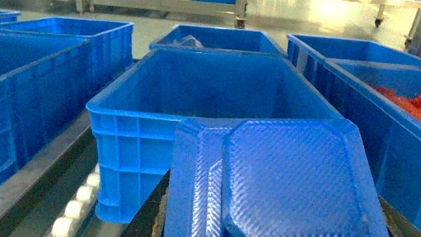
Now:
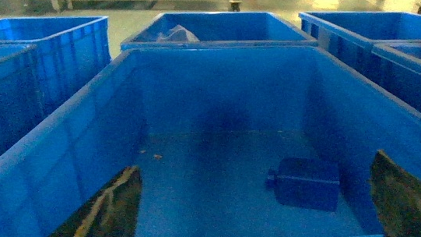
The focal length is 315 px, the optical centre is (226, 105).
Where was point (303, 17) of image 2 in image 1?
[289, 38]
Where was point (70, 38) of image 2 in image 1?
[108, 37]
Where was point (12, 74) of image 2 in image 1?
[76, 57]
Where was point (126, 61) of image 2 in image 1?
[153, 57]
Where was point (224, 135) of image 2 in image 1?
[215, 115]
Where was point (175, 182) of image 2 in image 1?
hidden
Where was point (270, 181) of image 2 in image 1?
hidden
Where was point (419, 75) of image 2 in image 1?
[343, 81]
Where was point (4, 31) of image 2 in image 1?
[51, 27]
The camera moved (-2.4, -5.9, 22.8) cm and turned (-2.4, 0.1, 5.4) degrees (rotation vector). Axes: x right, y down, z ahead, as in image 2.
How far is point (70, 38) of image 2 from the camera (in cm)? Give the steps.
Same point in image 1: (108, 37)
Lens distortion: small
Corrected for the turn = (108, 37) rotated by (2.4, -0.1, -5.4) degrees = (100, 35)
Shift in x = 100 − 70 = 30 px
Pixels from centre = 100 − 226 = -126 px
Depth = (focal length × move right − pixels from centre × move ahead) ÷ shift = (315 × (-2.4) − (-126) × 22.8) ÷ 30 = (-756 − (-2872.8)) ÷ 30 = 2116.8 ÷ 30 = 70.6 cm
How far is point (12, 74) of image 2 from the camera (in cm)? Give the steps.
Same point in image 1: (76, 57)
Lens distortion: small
Corrected for the turn = (76, 57) rotated by (2.4, -0.1, -5.4) degrees = (70, 58)
Shift in x = 70 − 12 = 58 px
Pixels from centre = 70 − 226 = -156 px
Depth = (focal length × move right − pixels from centre × move ahead) ÷ shift = (315 × (-2.4) − (-156) × 22.8) ÷ 58 = (-756 − (-3556.8)) ÷ 58 = 2800.8 ÷ 58 = 48.3 cm
